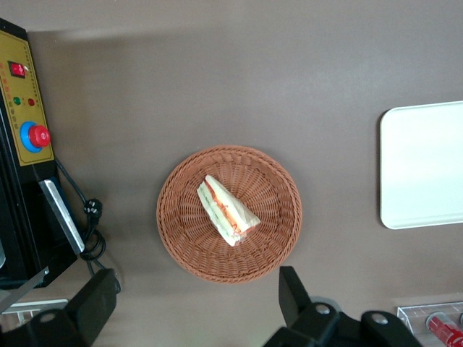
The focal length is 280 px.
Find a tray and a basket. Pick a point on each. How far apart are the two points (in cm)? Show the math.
Tray: pixel (424, 165), depth ≈ 59.9 cm
Basket: pixel (181, 242), depth ≈ 60.2 cm
Difference across the image ≈ 54.8 cm
Depth difference = 60.2 - 59.9 = 0.3 cm
Total distance = √(difference across the image² + depth difference²) = √(54.8² + 0.3²) = 54.8 cm
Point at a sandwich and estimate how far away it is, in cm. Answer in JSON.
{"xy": [226, 212], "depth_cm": 53.6}
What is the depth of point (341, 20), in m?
0.547
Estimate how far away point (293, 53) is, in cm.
55.8
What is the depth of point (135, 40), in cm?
55.3
